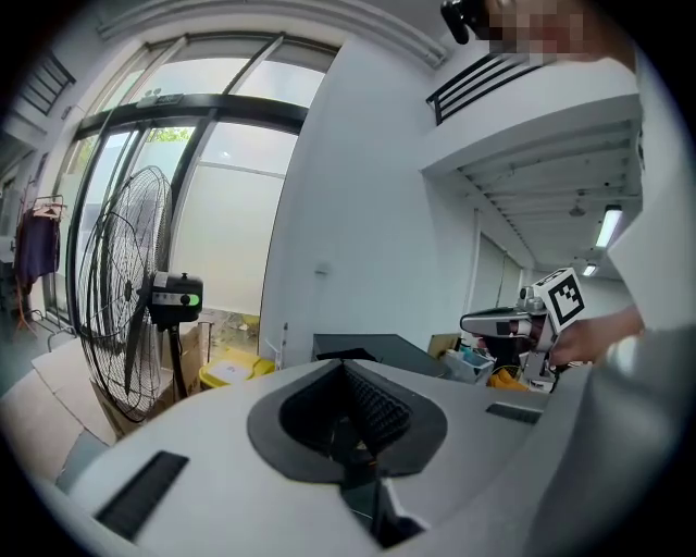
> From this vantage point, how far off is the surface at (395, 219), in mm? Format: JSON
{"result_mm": 1322}
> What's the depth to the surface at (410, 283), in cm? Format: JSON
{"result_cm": 145.3}
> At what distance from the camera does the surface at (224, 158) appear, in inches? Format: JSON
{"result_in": 41.4}
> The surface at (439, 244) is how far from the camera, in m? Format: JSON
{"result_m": 1.562}
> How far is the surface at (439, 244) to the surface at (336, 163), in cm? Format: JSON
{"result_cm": 126.1}
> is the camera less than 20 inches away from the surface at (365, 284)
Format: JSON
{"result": false}
